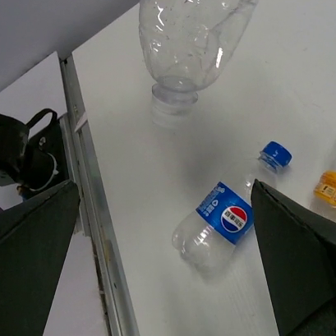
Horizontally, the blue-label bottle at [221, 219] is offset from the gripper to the right.
